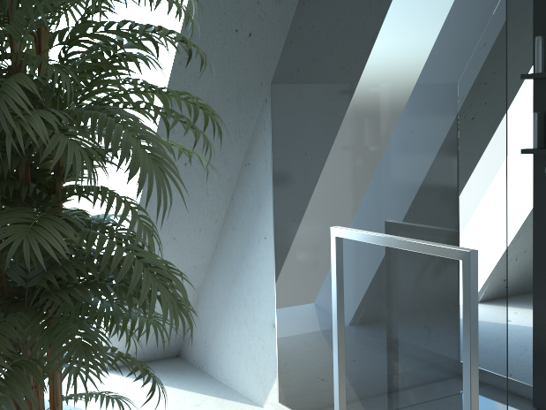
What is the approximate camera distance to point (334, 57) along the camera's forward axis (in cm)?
273

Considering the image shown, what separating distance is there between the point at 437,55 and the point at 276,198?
105cm

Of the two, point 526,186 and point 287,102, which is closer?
point 287,102

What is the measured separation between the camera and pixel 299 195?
2990 millimetres

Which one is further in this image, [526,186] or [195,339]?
[195,339]

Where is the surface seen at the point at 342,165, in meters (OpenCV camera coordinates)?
(0.24, -0.14, 2.74)

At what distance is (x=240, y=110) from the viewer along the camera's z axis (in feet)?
10.3

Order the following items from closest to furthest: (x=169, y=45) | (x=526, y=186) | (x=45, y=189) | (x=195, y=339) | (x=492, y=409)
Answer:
(x=45, y=189), (x=492, y=409), (x=169, y=45), (x=526, y=186), (x=195, y=339)

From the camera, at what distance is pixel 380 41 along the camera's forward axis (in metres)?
2.51

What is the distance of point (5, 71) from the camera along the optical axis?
167 cm

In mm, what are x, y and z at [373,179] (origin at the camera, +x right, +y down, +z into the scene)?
(330, -83, 2593)

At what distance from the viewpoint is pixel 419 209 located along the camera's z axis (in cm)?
241

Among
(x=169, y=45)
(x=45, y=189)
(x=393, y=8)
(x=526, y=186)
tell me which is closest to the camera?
(x=45, y=189)

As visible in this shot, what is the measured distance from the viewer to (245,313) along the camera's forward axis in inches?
135

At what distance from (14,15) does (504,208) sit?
52.4 inches

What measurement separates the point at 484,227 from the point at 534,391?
4.65 feet

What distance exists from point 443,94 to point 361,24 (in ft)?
1.50

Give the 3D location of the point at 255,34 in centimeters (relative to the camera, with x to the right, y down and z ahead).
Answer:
(-7, -64, 292)

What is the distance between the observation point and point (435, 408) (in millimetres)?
2423

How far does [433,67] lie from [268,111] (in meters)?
0.96

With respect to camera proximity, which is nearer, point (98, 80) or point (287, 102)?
point (98, 80)

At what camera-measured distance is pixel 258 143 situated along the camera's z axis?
10.6ft

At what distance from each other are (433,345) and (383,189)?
51 cm
